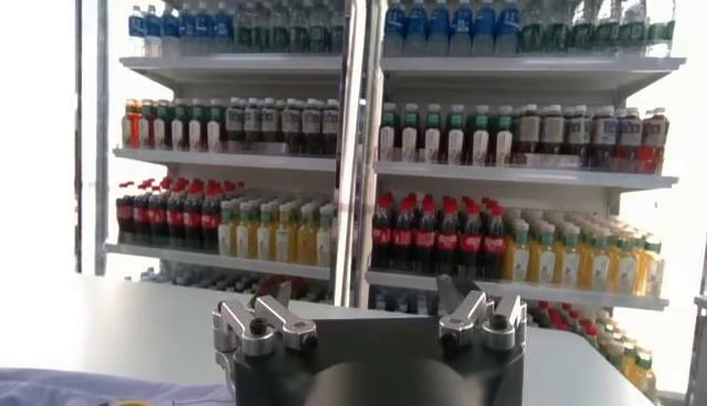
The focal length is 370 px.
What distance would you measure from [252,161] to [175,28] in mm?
611

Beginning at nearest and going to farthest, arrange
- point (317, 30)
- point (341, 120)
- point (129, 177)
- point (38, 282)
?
point (38, 282)
point (341, 120)
point (317, 30)
point (129, 177)

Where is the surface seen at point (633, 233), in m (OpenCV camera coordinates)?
(0.823, 0.078, 1.082)

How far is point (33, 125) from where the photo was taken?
86.44 inches

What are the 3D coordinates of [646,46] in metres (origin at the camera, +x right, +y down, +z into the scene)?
(0.870, -0.483, 1.093)

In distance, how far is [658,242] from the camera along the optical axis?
1049 millimetres

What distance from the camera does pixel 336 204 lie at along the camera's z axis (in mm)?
1085

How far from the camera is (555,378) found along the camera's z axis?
1.563 ft

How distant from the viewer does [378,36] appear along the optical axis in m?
1.127

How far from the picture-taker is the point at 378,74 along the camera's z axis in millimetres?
1145

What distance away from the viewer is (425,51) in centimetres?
121.6

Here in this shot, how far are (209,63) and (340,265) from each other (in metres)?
0.854

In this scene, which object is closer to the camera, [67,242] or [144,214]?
[144,214]

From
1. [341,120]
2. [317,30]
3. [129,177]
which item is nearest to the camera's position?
[341,120]

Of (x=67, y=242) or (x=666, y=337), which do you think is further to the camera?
(x=67, y=242)

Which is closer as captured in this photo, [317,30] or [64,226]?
[317,30]

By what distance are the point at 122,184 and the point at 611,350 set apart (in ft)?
5.795

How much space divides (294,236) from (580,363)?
0.919 m

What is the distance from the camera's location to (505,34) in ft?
3.792

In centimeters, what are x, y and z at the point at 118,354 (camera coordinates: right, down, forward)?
(-31.6, 19.5, 48.0)

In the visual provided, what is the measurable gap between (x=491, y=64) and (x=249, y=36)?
2.739ft

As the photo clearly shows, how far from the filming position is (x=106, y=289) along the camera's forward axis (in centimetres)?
70.4

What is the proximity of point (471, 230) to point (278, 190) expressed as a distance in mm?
847
